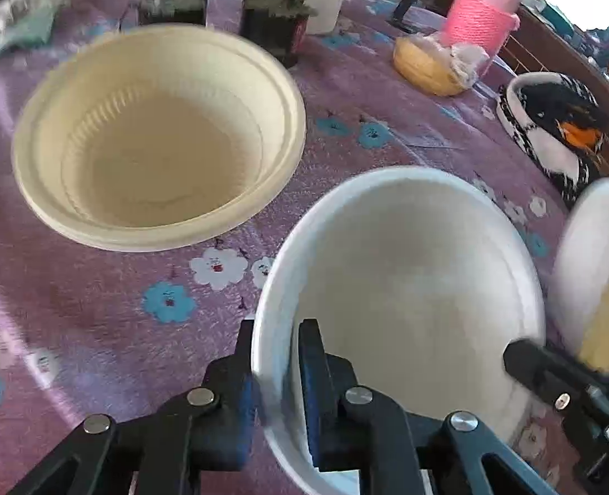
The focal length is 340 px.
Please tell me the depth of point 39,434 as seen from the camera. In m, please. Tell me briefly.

Point 39,434 sits about 0.098 meters away.

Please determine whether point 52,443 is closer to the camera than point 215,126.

yes

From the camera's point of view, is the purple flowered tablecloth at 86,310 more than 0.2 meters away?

no

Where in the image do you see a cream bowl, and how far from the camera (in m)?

159,139, 0.185 meters

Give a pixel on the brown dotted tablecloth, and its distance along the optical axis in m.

I'd need a view that shows the brown dotted tablecloth, and this one doesn't.

